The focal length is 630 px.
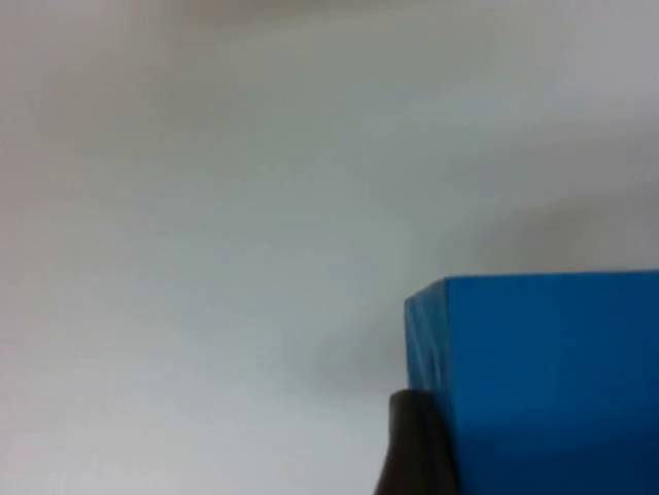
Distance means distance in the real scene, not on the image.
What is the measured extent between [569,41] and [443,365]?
225 mm

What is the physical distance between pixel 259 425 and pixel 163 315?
6.1cm

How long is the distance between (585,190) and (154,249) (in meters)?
0.19

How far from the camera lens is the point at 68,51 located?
27.0 centimetres

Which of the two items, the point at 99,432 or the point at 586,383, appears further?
the point at 99,432

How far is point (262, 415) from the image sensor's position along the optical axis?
0.26 meters

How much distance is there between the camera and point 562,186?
27.4cm

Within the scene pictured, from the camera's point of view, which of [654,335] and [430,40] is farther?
[430,40]

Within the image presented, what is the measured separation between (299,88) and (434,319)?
0.18 metres

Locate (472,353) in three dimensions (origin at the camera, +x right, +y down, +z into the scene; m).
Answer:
(0.022, 0.014, 0.098)

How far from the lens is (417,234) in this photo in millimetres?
271

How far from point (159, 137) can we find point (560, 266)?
0.18 meters

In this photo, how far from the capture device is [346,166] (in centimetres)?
27.1

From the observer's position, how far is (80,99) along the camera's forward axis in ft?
0.88

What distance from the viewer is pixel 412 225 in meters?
0.27

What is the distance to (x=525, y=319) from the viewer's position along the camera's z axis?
99 mm

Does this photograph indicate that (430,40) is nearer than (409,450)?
No

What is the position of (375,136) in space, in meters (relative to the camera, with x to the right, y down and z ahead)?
(0.020, -0.056, 0.273)

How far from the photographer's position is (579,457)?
0.317ft

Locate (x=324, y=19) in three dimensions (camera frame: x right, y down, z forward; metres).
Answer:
(-0.002, -0.107, 0.275)

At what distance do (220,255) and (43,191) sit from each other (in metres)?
0.08
